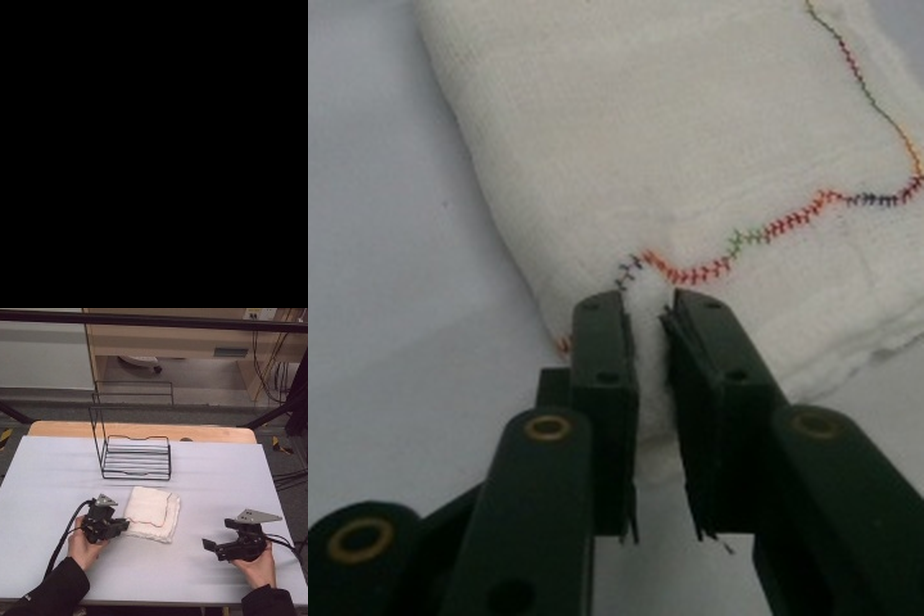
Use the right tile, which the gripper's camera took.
Relative to the camera, the folded cloth at (712, 142) sits at a depth of 12.5 centimetres.
The surface at (728, 509) has a depth from the camera of 7.6 centimetres.
The estimated depth of the surface at (473, 116) from the camera is 12.3 centimetres.
